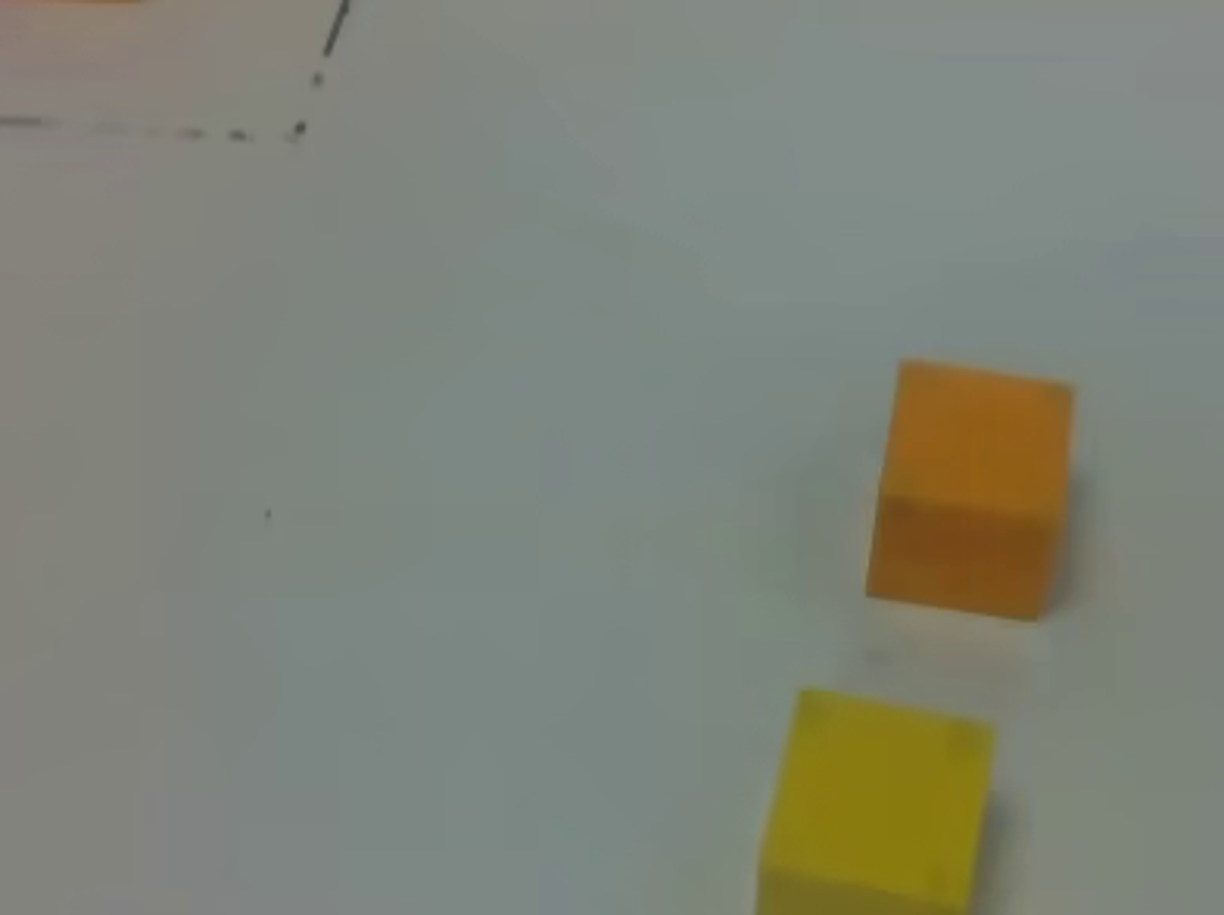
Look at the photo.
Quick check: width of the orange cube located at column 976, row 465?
4.1 cm
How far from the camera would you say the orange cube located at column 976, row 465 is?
41.9 cm
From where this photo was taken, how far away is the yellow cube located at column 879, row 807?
36.6 cm
